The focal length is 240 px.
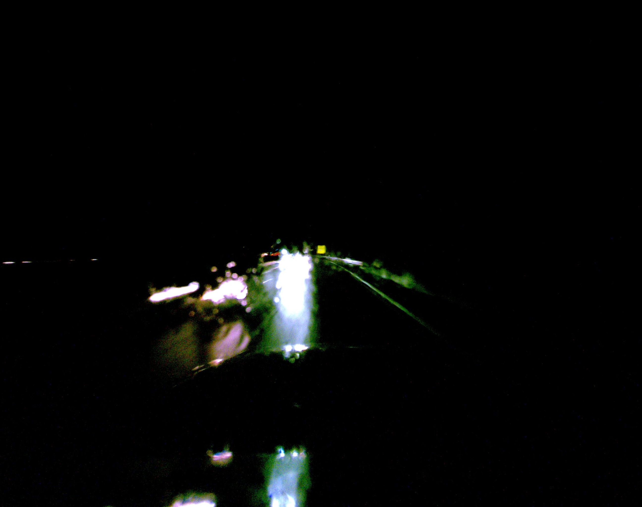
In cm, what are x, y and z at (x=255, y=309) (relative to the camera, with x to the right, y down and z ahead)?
(-208, 168, 713)

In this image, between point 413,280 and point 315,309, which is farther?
point 413,280

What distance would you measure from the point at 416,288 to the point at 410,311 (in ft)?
7.33

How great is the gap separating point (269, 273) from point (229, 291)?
3.15 metres

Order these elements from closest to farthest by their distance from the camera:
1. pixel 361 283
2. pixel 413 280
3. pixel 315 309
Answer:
pixel 315 309
pixel 413 280
pixel 361 283

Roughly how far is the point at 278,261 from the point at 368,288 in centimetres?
6907

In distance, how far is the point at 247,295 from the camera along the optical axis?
24.1ft

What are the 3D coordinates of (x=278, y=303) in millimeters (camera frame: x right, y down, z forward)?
(-1428, 1560, 7320)

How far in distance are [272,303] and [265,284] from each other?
210cm

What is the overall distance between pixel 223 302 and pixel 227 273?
3.07ft

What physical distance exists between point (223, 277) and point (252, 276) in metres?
1.02

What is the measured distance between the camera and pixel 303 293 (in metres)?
9.50

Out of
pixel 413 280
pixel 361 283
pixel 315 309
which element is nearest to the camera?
pixel 315 309

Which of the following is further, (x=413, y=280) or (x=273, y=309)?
(x=413, y=280)

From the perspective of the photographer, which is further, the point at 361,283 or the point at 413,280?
the point at 361,283

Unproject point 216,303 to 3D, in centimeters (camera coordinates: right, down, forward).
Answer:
(-313, 146, 692)

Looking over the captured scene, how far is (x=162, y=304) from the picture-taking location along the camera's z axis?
844cm

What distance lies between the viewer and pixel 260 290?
8.84 meters

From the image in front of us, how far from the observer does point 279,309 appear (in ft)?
23.1

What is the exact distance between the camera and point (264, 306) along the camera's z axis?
23.3 feet

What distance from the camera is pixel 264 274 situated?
931 centimetres

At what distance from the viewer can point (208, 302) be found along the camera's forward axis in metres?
6.84

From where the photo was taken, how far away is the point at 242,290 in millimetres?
7169
